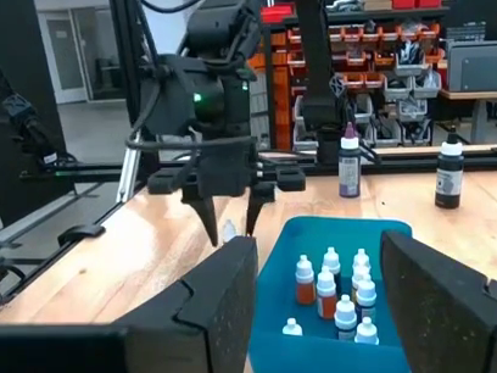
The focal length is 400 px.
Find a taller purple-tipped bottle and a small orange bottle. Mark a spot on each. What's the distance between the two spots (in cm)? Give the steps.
Taller purple-tipped bottle: at (348, 171), depth ~ 66.2 cm
Small orange bottle: at (306, 277), depth ~ 39.3 cm
Difference in the image plane ~ 13.9 cm
Depth difference = 66.2 - 39.3 = 26.9 cm
Straight-line distance = sqrt(difference in the image plane**2 + depth difference**2) = sqrt(13.9**2 + 26.9**2) = 30.3 cm
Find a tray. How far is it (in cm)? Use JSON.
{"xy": [297, 363], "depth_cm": 27.4}
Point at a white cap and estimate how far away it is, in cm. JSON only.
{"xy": [366, 329], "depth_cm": 32.8}
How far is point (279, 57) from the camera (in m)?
2.662
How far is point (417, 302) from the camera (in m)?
0.083
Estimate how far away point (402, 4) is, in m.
2.195
